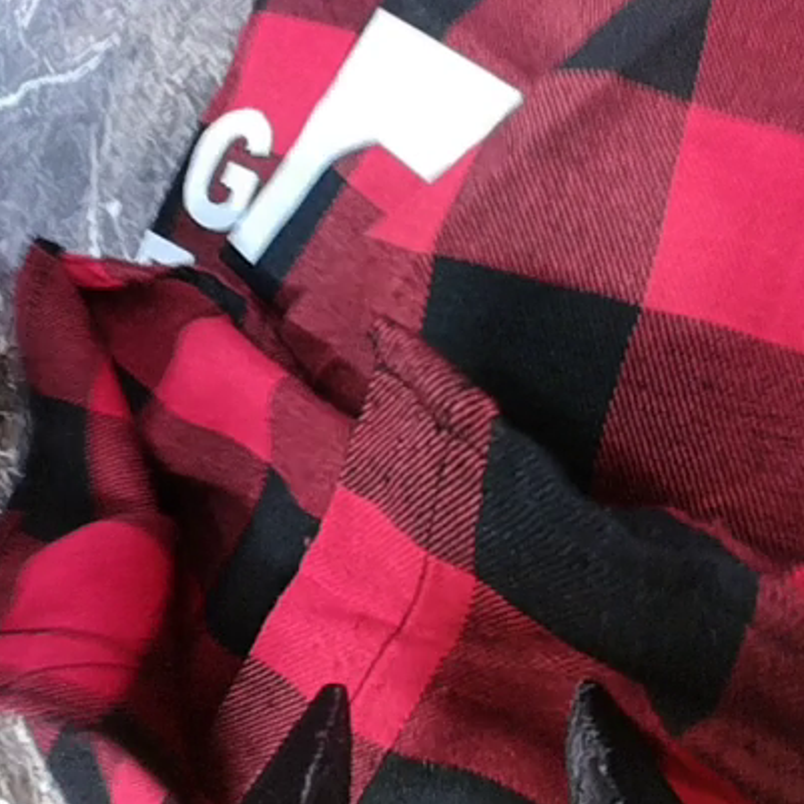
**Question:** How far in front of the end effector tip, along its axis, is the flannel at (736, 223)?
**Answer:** 0.041m

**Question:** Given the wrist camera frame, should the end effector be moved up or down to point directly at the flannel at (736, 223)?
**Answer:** up

